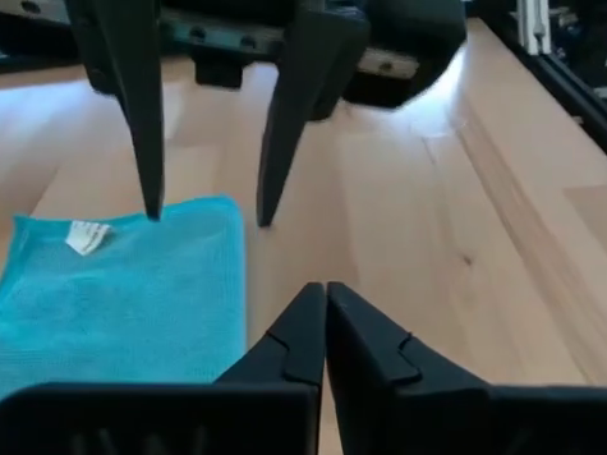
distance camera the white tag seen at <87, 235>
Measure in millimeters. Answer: 274
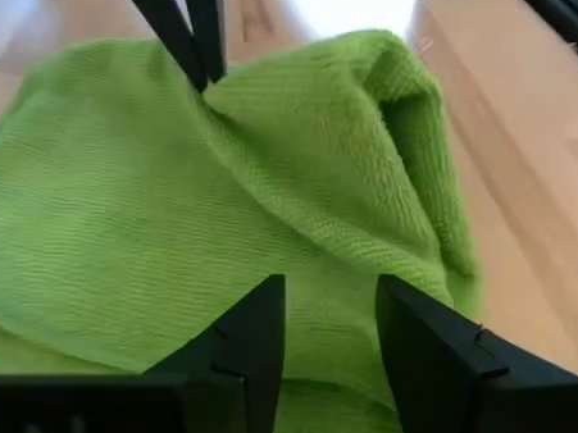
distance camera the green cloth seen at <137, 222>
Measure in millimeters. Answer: 158
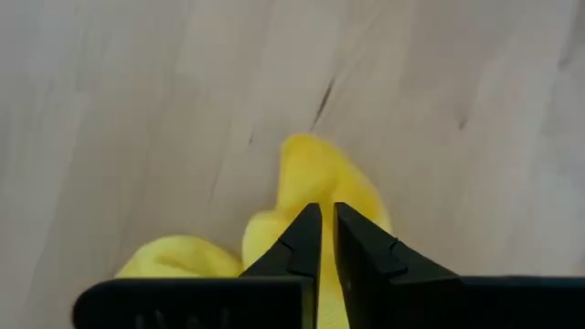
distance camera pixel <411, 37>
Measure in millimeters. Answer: 183
